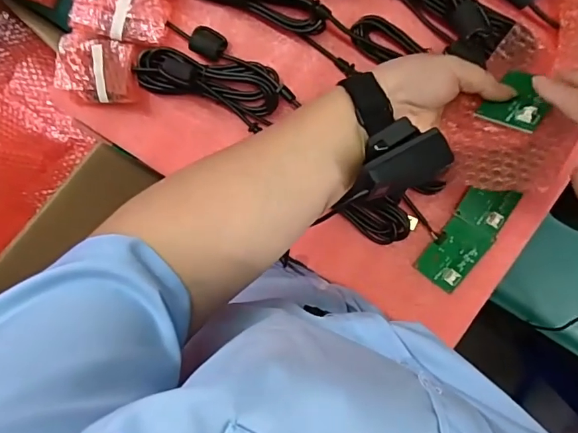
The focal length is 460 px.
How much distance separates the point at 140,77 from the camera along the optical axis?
455mm

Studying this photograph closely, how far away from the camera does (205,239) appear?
285 mm

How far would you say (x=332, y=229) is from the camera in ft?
1.526

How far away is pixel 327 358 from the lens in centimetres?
20.3

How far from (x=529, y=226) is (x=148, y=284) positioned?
1.169ft

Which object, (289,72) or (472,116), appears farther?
(289,72)

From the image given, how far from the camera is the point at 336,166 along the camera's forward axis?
32.8 centimetres

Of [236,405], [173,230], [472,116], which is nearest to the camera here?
[236,405]

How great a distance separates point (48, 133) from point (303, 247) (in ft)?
1.647

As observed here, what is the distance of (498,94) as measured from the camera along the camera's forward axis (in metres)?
0.356

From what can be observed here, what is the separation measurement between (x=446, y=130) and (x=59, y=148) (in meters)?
0.610

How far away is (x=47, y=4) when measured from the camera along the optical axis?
59.8 cm

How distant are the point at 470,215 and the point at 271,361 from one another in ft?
1.054

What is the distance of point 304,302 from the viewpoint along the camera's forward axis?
1.338 ft

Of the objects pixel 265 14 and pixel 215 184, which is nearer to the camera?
pixel 215 184

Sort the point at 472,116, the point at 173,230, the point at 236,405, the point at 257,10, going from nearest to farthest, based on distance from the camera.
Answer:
the point at 236,405, the point at 173,230, the point at 472,116, the point at 257,10

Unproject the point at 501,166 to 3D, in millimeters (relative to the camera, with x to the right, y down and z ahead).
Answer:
(150, -35, 326)

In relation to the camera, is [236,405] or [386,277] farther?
[386,277]

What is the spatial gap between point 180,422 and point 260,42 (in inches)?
15.36

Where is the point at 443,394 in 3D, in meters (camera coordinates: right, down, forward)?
(0.070, 0.081, 0.211)

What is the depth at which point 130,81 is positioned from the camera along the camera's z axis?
457 mm

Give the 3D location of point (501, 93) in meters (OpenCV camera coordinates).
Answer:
(0.164, -0.095, 0.356)

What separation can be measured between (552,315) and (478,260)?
0.206 metres
